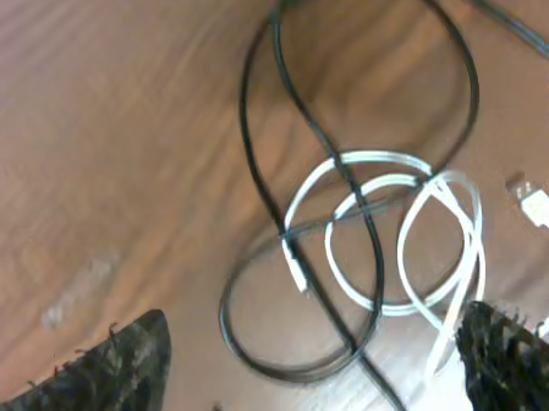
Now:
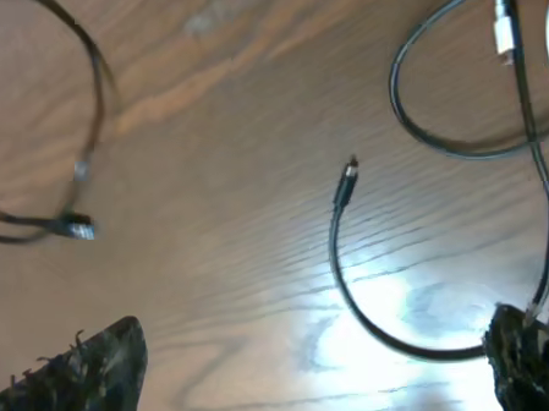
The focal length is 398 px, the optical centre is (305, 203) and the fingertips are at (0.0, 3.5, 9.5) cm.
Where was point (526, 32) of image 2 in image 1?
[315, 266]
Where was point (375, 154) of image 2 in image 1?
[234, 399]
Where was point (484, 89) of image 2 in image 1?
[303, 318]
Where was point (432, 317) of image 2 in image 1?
out of view
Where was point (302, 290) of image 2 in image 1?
out of view
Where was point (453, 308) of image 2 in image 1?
out of view
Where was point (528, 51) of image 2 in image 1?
[322, 279]
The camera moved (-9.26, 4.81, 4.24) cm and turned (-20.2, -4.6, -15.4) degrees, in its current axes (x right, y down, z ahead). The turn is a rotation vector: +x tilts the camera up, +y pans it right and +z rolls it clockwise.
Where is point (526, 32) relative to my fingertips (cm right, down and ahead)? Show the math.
In image 1: (315, 266)
Lens distortion: small
Without the rotation = (315, 266) rotated by (20.2, 4.6, 15.4) degrees = (349, 131)
Shift in x = 349 − 526 = -177 px
Pixels from centre = 349 − 305 = 44 px
Depth = (focal length × move right − pixels from centre × move ahead) / shift = (398 × (-9.26) − 44 × 4.24) / (-177) = (-3685.48 − 186.56) / (-177) = -3872.04 / (-177) = 21.9 cm
Right of the camera ≈ 12.3 cm
Down from the camera ≈ -9.5 cm
Offset = (right, down, depth) − fingertips = (12.3, -9.5, 21.9) − (0.0, 3.5, 9.5) = (12.3, -13.0, 12.4) cm
Between the fingers? no
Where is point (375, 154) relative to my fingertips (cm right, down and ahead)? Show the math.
In image 1: (234, 399)
Lens distortion: small
Without the rotation = (234, 399) rotated by (20.2, 4.6, 15.4) degrees = (245, 227)
Shift in x = 245 − 375 = -130 px
Pixels from centre = 245 − 305 = -60 px
Depth = (focal length × move right − pixels from centre × move ahead) / shift = (398 × (-9.26) − (-60) × 4.24) / (-130) = (-3685.48 − (-254.4)) / (-130) = -3431.08 / (-130) = 26.4 cm
Right of the camera = (x − centre x) × depth / focal length = (375 − 305) × 26.4 / 398 = 4.6 cm
Down from the camera = (y − centre y) × depth / focal length = (154 − 203) × 26.4 / 398 = -3.3 cm
Offset = (right, down, depth) − fingertips = (4.6, -3.3, 26.4) − (0.0, 3.5, 9.5) = (4.6, -6.8, 16.9) cm
Between the fingers? no
